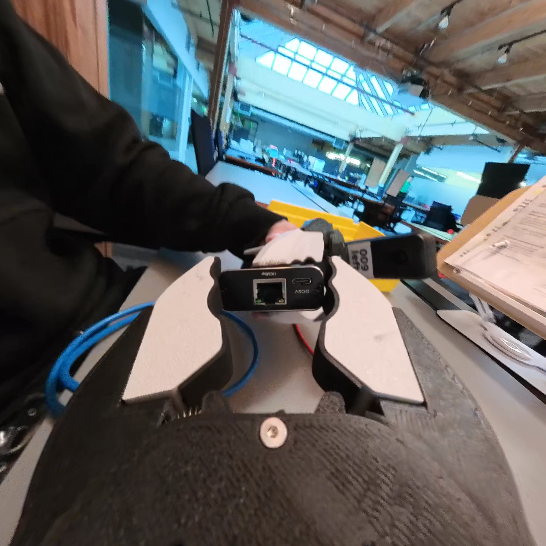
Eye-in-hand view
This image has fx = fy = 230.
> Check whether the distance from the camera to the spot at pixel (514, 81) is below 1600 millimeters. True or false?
false
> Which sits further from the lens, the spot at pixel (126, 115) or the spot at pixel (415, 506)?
the spot at pixel (126, 115)
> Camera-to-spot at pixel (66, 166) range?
around 271 millimeters
